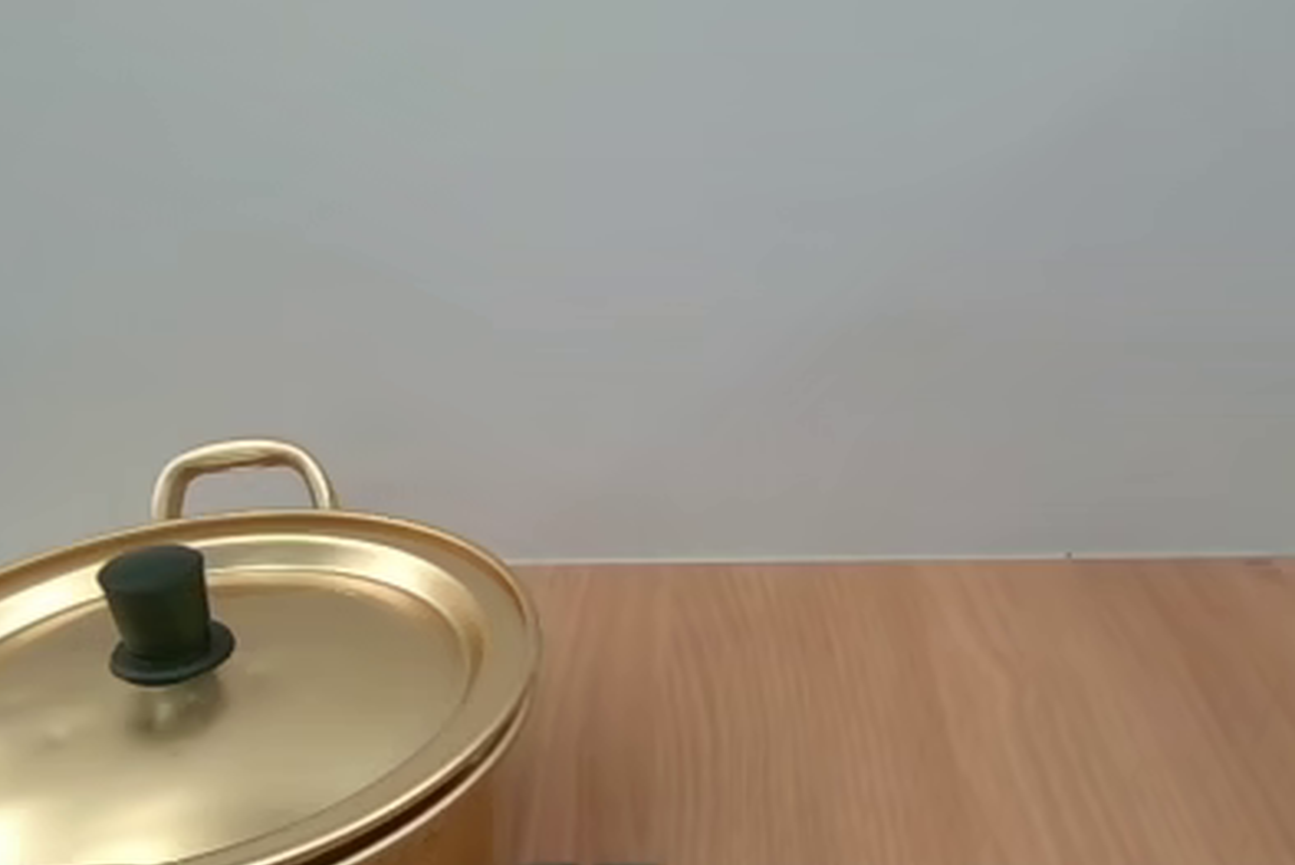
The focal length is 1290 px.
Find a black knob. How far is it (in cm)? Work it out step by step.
Location: (152, 583)
Edge pixels: (156, 546), (176, 682)
Size in pixels = √((176 - 156)² + (682 - 546)²) = 137 px
Real size ≈ 3.2 cm
Depth = focal length · real size / size in pixels = 1290 · 3.2 / 137 = 30.1 cm
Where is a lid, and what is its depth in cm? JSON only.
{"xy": [211, 698], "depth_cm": 29.0}
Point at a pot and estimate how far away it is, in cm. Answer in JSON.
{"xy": [152, 797], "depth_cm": 26.0}
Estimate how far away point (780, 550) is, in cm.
50.6
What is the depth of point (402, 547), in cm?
35.4
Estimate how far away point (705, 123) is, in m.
0.42
